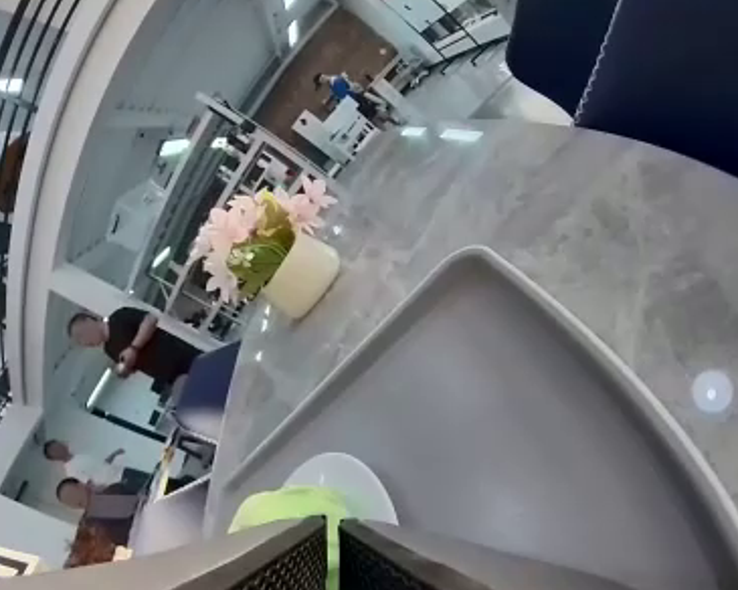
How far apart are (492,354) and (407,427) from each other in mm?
67

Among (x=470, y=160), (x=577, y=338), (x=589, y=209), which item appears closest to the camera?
(x=577, y=338)

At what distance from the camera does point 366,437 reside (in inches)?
7.69

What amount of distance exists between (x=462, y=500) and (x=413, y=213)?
0.323 m

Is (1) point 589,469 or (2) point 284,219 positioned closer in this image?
(1) point 589,469

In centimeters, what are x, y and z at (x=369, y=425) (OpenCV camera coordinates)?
(0.1, 9.1, 20.1)

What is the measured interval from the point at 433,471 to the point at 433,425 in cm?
2.7

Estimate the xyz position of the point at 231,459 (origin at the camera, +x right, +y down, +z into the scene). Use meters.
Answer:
(-0.220, 0.257, 0.408)

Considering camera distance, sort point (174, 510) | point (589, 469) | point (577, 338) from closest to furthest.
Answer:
point (589, 469) → point (577, 338) → point (174, 510)

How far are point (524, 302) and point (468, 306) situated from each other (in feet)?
0.132

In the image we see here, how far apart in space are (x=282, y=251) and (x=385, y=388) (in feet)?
0.999

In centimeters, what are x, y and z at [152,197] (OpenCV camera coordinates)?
(-182.2, -94.6, 232.3)

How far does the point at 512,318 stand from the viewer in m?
0.163

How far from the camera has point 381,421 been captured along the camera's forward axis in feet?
0.638

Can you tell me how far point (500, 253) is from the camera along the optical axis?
0.226 metres

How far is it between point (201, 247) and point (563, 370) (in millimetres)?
450

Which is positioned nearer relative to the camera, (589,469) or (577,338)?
(589,469)

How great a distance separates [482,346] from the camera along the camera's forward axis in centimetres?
16.9

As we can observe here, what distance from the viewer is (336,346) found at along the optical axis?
0.341m

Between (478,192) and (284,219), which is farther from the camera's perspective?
(284,219)

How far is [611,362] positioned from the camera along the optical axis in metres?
0.100

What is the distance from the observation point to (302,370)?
0.377m

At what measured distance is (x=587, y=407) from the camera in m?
0.108
